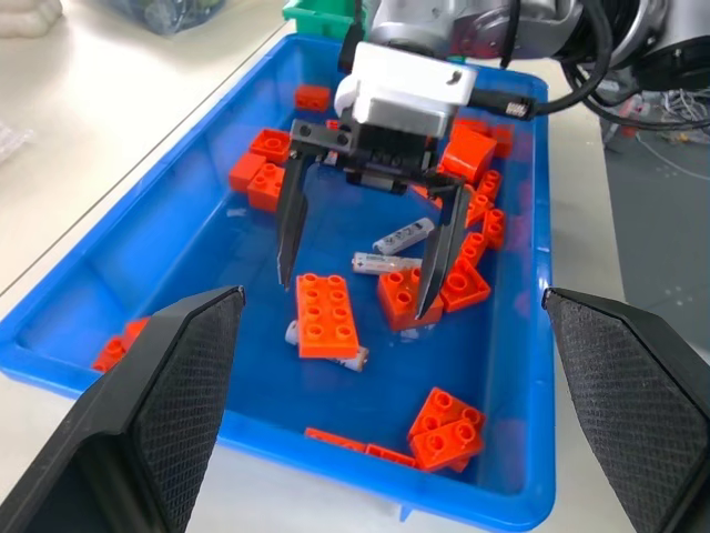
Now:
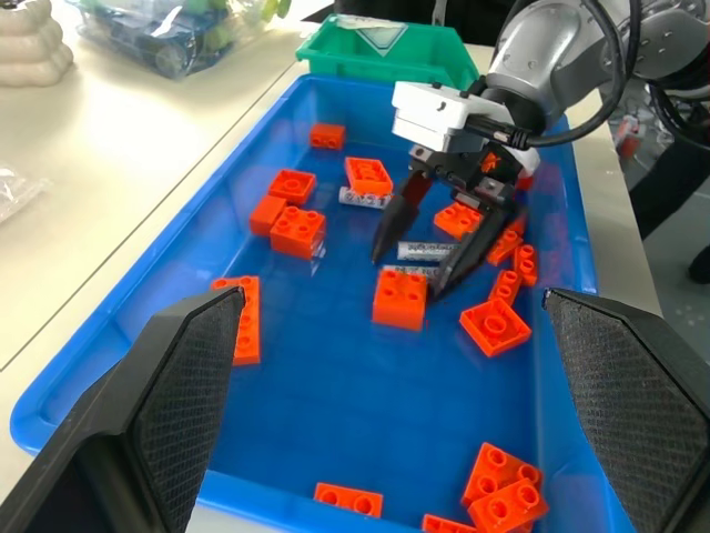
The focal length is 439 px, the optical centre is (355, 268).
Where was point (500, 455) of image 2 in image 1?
[447, 398]
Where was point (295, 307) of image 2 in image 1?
[268, 259]
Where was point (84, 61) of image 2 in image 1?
[73, 13]
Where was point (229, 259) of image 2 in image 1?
[208, 211]
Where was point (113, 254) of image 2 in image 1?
[96, 205]
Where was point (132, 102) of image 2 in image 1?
[121, 57]
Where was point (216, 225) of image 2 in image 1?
[194, 178]
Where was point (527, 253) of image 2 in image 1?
[496, 217]
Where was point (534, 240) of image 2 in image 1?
[504, 205]
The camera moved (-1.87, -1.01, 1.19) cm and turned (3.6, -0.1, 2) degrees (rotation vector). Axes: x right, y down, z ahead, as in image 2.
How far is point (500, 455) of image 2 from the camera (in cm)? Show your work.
Same point in image 1: (447, 398)
Lens distortion: small
Without the rotation = (447, 398) rotated by (-3.6, 0.1, -2) degrees = (455, 425)
Shift in x = 455 − 500 = -45 px
Pixels from centre = 455 − 355 = 100 px
Depth = (focal length × move right − pixels from centre × move ahead) ÷ shift = (439 × (-1.87) − 100 × 1.19) ÷ (-45) = (-820.93 − 119) ÷ (-45) = -939.93 ÷ (-45) = 20.9 cm
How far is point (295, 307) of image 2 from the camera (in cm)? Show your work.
Same point in image 1: (268, 259)
Lens distortion: small
Without the rotation = (268, 259) rotated by (-3.6, 0.1, -2) degrees = (269, 290)
Shift in x = 269 − 295 = -26 px
Pixels from centre = 269 − 355 = -86 px
Depth = (focal length × move right − pixels from centre × move ahead) ÷ shift = (439 × (-1.87) − (-86) × 1.19) ÷ (-26) = (-820.93 − (-102.34)) ÷ (-26) = -718.59 ÷ (-26) = 27.6 cm
